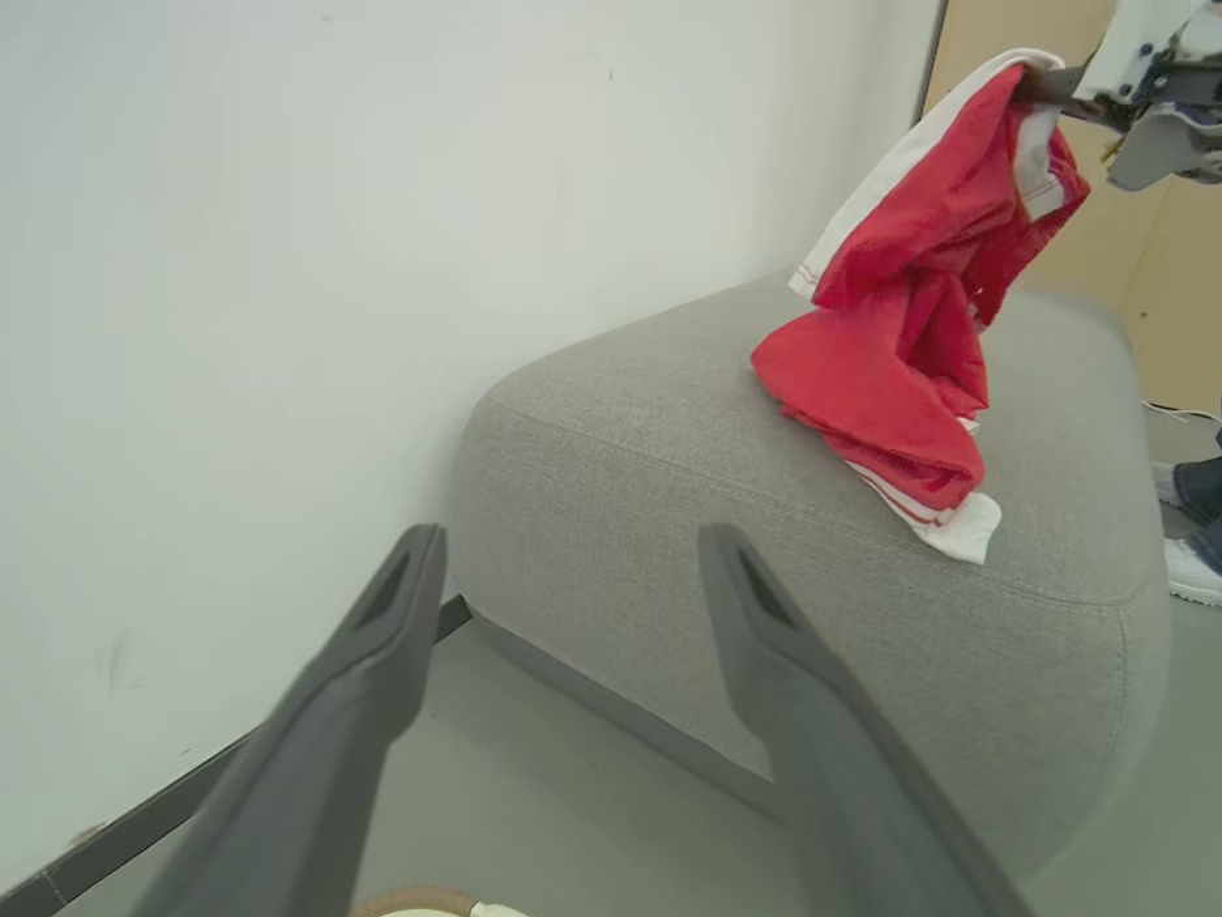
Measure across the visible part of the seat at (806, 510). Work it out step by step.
Real size ≈ 50.4 cm
Edges: (481, 400), (1170, 634)
Size in pixels = sqrt((1170 - 481)^2 + (634 - 400)^2) = 728 px
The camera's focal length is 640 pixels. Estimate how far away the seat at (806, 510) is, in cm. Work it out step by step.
Depth = focal length * real size / size in pixels = 640 * 50.4 / 728 = 44.3 cm
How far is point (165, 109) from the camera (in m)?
0.351
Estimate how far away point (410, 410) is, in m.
0.578
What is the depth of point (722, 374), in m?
0.527
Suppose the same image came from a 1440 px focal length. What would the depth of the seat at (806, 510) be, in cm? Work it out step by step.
Depth = focal length * real size / size in pixels = 1440 * 50.4 / 728 = 99.7 cm
